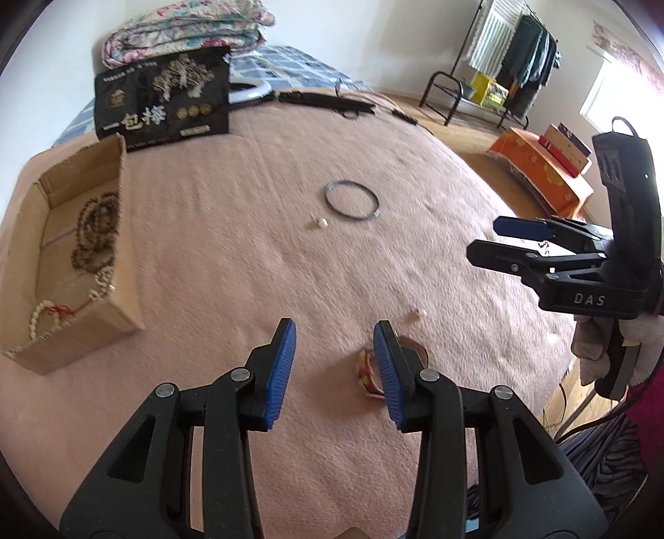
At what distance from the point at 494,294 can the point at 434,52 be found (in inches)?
90.52

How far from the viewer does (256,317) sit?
19.9 centimetres

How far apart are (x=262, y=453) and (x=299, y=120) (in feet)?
1.599

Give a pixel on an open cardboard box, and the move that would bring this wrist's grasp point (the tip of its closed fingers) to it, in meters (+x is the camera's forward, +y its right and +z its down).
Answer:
(120,265), offset (0.008, -0.154, -0.032)

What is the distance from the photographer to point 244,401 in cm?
6.9

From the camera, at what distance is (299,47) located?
120.8cm

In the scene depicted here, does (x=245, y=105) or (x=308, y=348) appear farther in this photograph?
(x=245, y=105)

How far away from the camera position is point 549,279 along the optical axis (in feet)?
0.338

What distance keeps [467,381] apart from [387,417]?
9.1 centimetres

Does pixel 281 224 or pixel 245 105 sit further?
pixel 245 105

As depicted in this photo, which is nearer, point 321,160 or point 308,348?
point 308,348

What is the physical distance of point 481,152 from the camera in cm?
147.7

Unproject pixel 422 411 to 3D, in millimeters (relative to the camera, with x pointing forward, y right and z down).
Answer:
(66, 28, 46)

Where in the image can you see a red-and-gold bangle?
(367, 369)

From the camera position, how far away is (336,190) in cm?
31.1

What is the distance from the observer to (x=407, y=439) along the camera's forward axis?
0.163 metres

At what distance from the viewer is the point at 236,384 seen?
71mm

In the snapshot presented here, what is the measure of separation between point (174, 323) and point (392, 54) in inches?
85.46

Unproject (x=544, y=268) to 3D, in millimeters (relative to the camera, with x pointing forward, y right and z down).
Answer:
(114, 126, 4)
